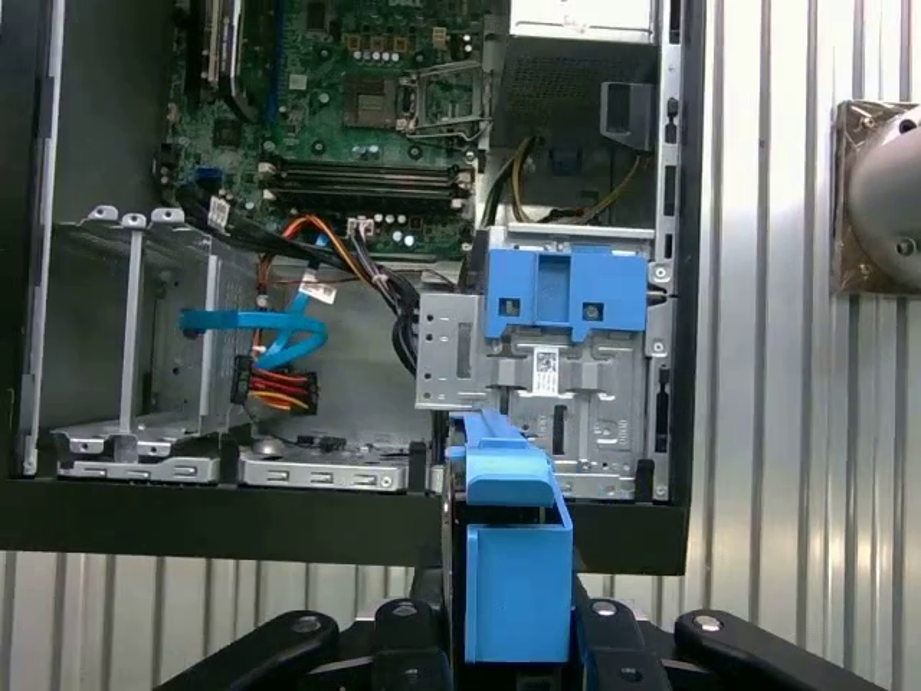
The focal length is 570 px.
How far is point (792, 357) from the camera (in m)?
0.467
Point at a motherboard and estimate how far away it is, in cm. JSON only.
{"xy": [334, 108], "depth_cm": 44.5}
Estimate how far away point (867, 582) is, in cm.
46.3
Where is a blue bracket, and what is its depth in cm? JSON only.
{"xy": [520, 565], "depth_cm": 11.1}
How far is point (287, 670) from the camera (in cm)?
9.5
